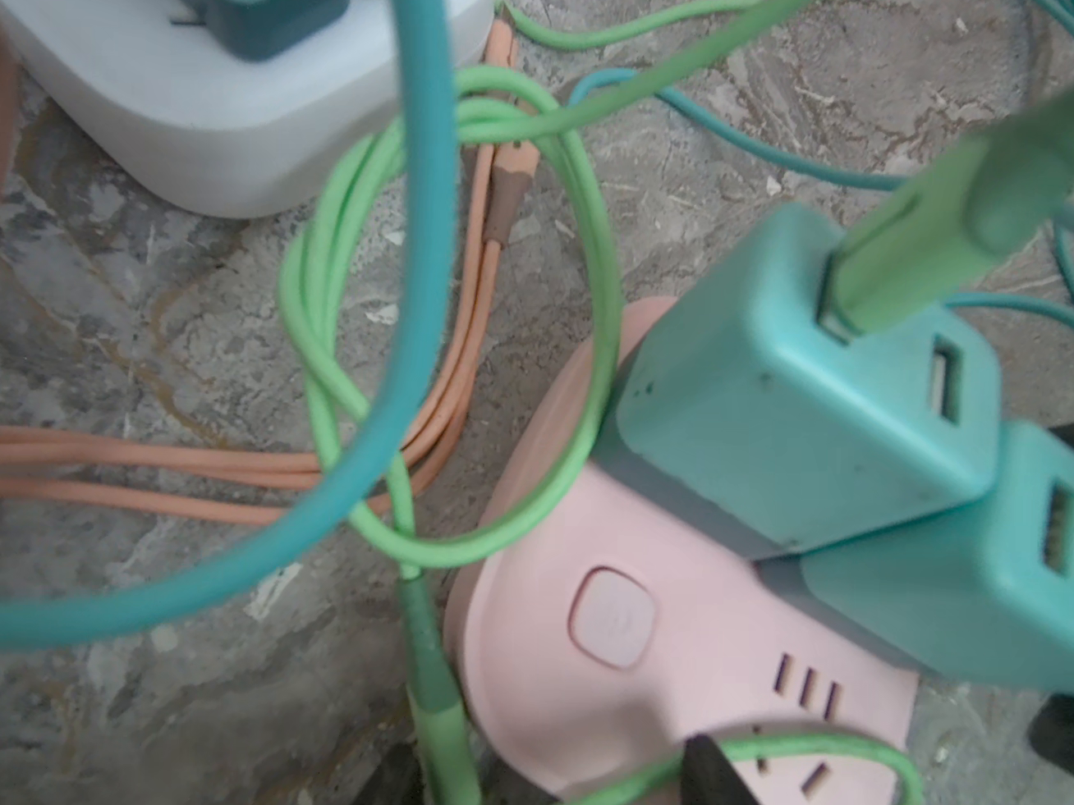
Checking: how far is the white power strip seen at column 228, row 134 from my camera right now, in metres? Answer in a sentence.
The depth is 0.099 m.
Looking at the picture, what's the actual width of the button, in metres? Answer in a sentence.
It measures about 0.015 m.
